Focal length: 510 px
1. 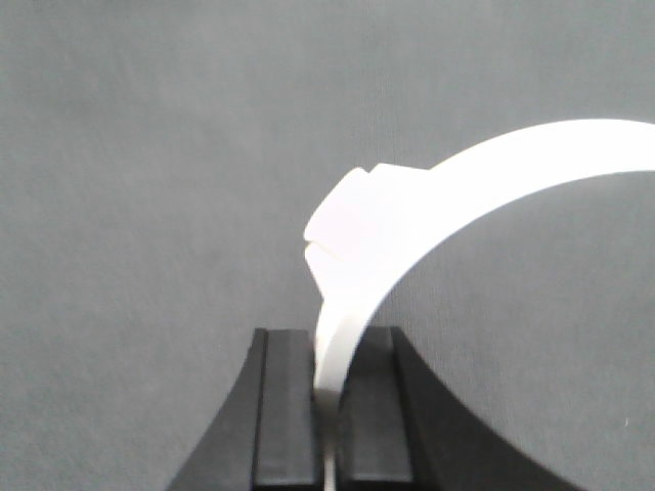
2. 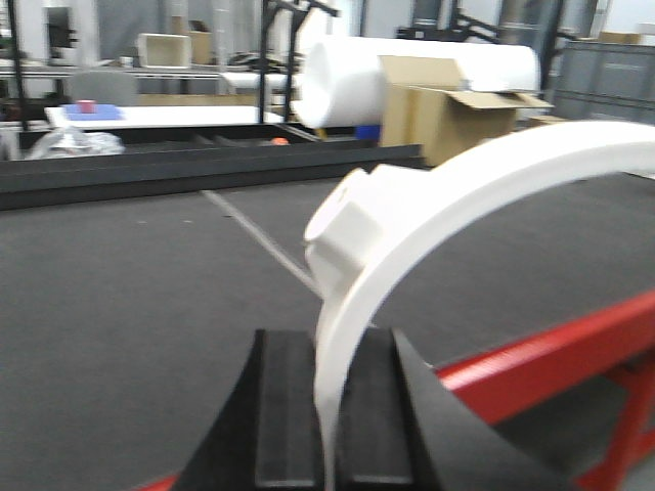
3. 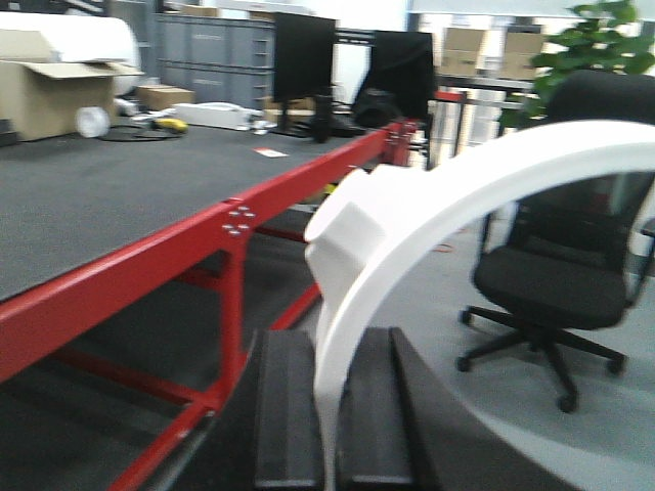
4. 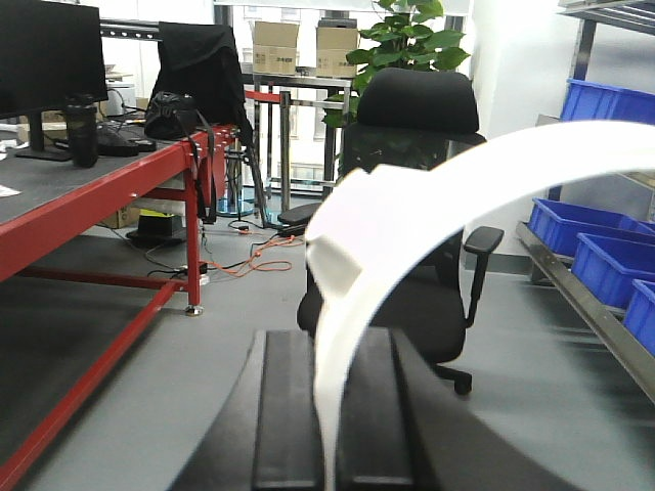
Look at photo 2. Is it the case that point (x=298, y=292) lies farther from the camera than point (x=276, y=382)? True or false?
true
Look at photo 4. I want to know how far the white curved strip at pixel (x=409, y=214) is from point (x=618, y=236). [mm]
2218 millimeters
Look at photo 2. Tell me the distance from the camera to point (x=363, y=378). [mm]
97 millimeters
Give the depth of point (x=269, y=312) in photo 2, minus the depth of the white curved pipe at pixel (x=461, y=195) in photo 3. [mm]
723 millimeters
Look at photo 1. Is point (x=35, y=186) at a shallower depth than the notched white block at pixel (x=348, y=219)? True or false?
false
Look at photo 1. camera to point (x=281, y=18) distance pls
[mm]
558 millimeters
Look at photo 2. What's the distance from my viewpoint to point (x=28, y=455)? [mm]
524 millimeters
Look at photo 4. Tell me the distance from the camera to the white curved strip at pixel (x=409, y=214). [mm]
84 millimeters
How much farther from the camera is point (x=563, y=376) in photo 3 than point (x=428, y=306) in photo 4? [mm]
531 millimeters
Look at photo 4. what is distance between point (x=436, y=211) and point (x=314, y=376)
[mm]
36 millimeters
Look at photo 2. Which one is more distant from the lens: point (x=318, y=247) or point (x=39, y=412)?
point (x=39, y=412)
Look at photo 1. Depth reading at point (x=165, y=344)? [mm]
359 millimeters
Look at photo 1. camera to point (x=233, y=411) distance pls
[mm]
89 millimeters
